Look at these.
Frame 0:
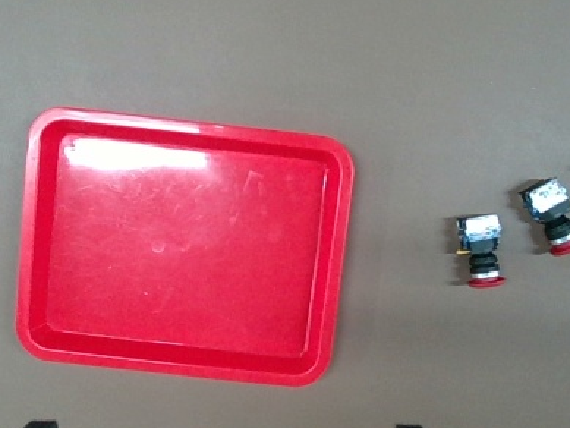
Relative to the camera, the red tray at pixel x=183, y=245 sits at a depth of 611 mm.
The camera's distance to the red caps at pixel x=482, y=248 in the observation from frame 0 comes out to 605 mm.
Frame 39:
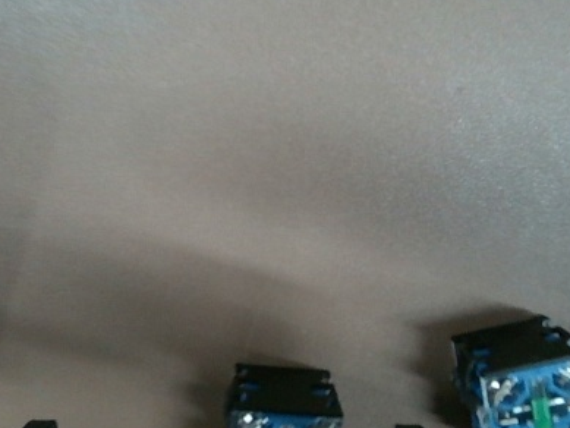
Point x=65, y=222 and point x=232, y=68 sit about 69 mm from each other.
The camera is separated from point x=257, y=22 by 162 mm.
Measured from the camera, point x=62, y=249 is 174 mm away.
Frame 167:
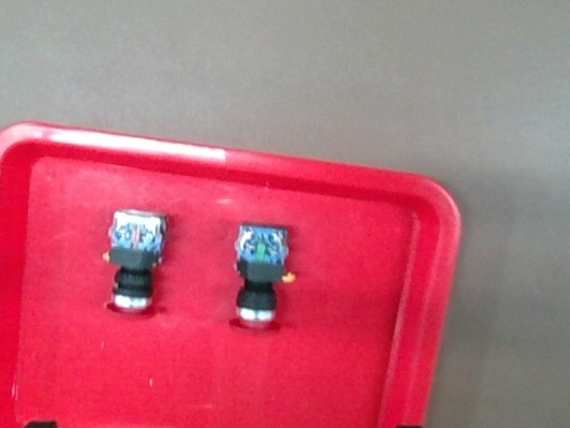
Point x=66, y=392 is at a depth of 434 mm.
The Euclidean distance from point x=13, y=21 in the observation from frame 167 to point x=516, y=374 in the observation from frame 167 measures 454 mm.
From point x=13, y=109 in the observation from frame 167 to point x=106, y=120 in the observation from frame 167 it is 69 mm.
